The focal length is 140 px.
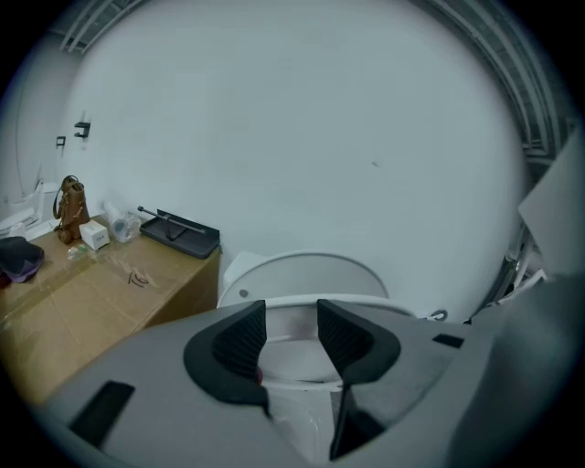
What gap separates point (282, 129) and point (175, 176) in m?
0.37

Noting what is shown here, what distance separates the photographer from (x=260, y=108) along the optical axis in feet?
0.99

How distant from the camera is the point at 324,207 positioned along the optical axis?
1.277 feet

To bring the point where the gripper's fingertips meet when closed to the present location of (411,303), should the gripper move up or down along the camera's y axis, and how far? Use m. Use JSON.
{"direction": "down", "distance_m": 0.308}

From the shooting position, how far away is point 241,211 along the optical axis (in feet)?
1.29

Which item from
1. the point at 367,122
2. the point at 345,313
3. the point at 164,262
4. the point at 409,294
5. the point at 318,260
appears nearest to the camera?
the point at 345,313

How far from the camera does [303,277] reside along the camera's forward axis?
205mm

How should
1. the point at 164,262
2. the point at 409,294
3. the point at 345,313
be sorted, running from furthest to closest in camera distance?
the point at 409,294, the point at 164,262, the point at 345,313

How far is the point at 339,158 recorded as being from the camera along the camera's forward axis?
0.35 meters

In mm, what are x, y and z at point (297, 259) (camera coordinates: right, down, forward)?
(8, 38, 201)

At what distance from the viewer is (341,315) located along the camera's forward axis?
6.7 centimetres

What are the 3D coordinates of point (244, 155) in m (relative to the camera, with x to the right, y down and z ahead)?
(-0.132, -0.217, 0.344)

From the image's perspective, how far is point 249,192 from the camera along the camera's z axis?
37.6 centimetres

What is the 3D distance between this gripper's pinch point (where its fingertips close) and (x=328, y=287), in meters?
0.12

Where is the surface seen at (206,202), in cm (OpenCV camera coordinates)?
(-26.5, -9.6, 38.2)

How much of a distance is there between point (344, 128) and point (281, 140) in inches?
7.16

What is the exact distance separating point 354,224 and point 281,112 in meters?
0.39

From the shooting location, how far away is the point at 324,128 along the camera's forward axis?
1.056 ft

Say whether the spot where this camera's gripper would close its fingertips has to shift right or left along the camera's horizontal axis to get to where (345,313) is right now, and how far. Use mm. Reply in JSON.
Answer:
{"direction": "right", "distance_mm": 21}

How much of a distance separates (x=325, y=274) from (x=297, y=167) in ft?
0.95

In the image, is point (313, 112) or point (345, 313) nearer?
point (345, 313)

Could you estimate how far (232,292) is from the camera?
200 millimetres

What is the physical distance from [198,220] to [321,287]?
0.42 meters

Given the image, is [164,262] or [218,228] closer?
[164,262]

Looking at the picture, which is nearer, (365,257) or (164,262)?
(164,262)

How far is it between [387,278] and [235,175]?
0.65 m

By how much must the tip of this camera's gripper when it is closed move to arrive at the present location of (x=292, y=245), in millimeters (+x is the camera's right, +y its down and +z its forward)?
(-5, -17, 313)
